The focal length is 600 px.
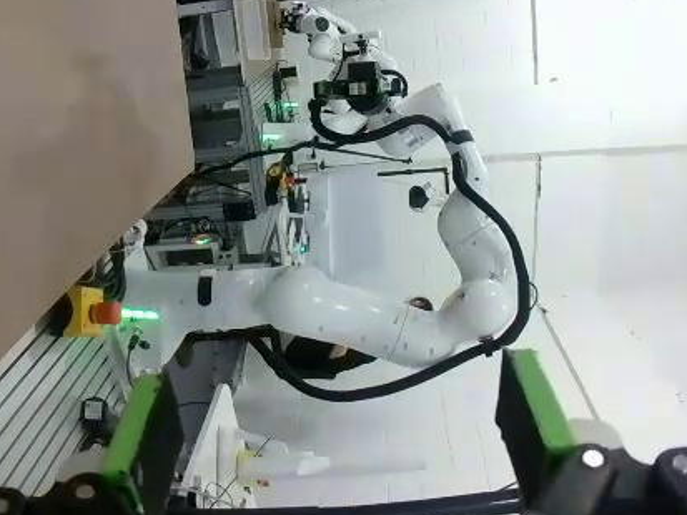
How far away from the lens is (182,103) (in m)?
1.100

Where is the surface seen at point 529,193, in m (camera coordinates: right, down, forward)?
(1.516, -0.502, 4.732)

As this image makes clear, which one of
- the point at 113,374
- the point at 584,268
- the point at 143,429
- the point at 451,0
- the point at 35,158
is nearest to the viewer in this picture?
the point at 143,429

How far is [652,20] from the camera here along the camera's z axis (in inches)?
161.14

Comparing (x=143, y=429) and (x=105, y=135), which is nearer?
(x=143, y=429)

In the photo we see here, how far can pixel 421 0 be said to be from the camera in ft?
13.731

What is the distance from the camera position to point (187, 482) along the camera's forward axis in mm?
1112

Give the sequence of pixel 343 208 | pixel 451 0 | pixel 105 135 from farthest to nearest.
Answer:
1. pixel 451 0
2. pixel 343 208
3. pixel 105 135

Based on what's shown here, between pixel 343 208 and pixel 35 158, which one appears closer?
pixel 35 158

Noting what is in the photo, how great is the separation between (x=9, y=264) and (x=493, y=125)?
14.441 ft

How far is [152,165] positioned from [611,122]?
14.395ft

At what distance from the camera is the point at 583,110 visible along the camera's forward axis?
14.544ft

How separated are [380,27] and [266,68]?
1.801 meters

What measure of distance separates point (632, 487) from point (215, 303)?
3.241 feet

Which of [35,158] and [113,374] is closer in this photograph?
[35,158]

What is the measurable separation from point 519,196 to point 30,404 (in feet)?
14.640

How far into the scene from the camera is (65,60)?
64.1 cm

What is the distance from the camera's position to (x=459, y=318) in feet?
3.445

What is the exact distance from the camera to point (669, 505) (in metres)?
0.097

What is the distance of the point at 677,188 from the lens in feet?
15.142

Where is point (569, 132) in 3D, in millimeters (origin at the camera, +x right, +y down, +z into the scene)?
(1809, -970, 4507)

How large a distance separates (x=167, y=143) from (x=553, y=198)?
4248 millimetres

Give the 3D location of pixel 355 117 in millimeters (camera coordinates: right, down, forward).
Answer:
(23, -262, 1110)
